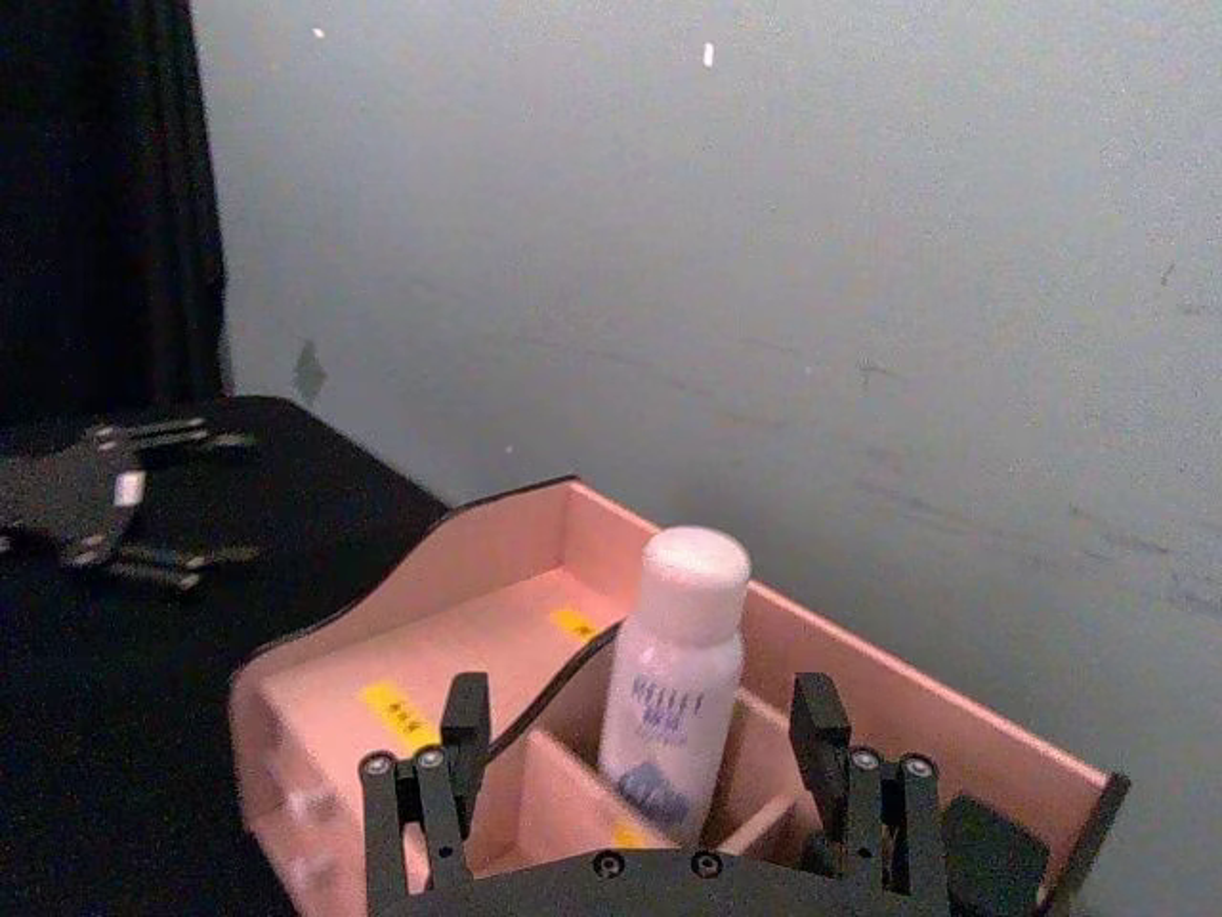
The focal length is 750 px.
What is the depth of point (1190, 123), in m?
0.272
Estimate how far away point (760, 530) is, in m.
0.448
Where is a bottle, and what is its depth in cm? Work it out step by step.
Pixel: (676, 669)
Endpoints: (613, 669), (735, 696)
Apparent size = √((735 − 613)² + (696 − 669)²) = 125 px
Real size ≈ 4.1 cm
Depth = focal length × real size / apparent size = 750 × 4.1 / 125 = 24.6 cm
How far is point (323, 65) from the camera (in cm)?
66.3
